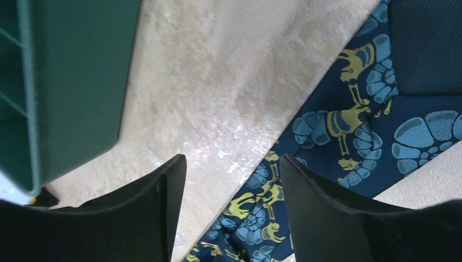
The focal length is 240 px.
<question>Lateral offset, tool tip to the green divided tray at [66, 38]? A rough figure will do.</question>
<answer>left by 10cm</answer>
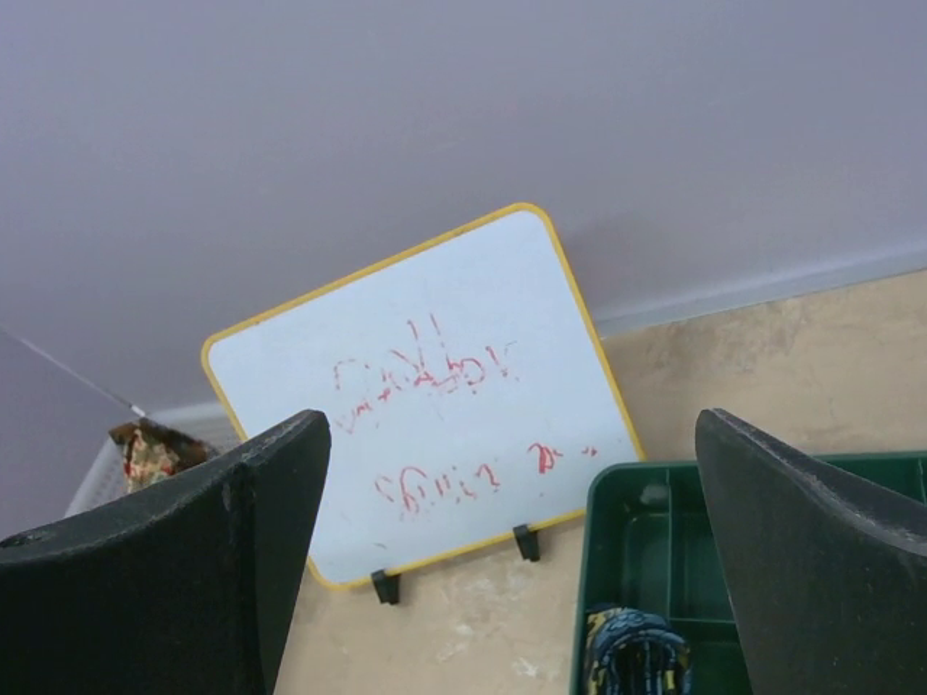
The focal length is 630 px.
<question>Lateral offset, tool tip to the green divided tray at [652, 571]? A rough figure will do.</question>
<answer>right by 12cm</answer>
